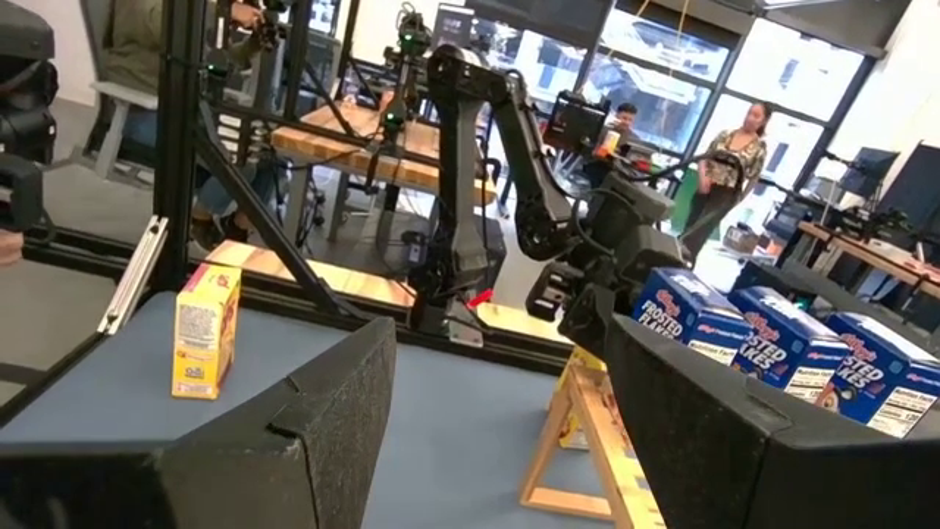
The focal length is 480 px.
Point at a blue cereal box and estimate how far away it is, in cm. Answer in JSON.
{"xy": [683, 309], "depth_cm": 32.4}
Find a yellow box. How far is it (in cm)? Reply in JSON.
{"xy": [207, 300], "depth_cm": 44.9}
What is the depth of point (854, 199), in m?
3.626
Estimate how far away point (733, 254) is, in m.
4.498
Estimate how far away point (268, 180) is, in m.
1.862
